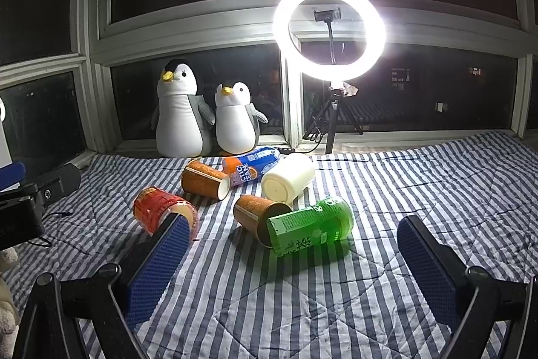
Tell me how wide the green bottle seen at column 312, row 224 is.
0.059 meters.
Which is closer to the camera if you compare the brown paper cup seen at column 256, row 212 and the blue-and-orange bottle seen at column 250, row 166?
The brown paper cup.
How far is the white plastic cup seen at column 287, row 178 from where the picture was taken?
0.483 meters.
